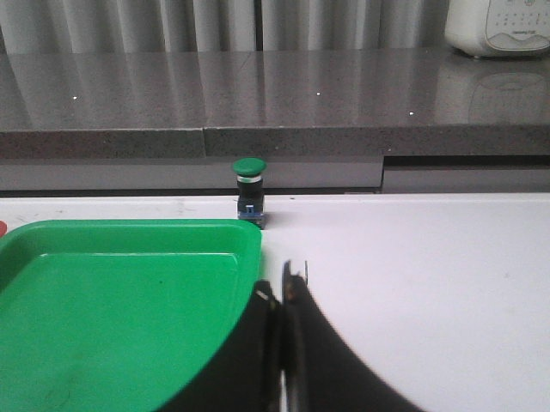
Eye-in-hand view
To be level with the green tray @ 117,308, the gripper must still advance 21 centimeters.
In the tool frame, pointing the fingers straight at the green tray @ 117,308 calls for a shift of 14 centimeters to the left and 15 centimeters down.
